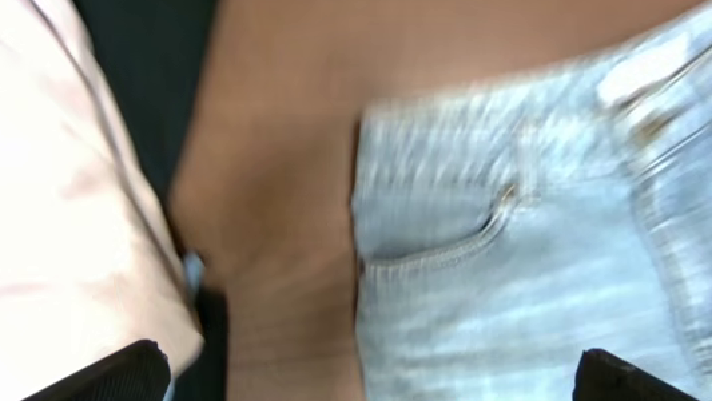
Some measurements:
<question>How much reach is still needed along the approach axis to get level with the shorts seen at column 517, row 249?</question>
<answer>18 centimeters.</answer>
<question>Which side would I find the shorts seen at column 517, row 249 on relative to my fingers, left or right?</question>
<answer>Right.</answer>
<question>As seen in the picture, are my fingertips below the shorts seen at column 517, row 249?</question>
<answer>Yes.</answer>
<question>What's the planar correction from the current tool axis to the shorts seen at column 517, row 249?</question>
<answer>Right by 10 centimeters, down by 8 centimeters.</answer>
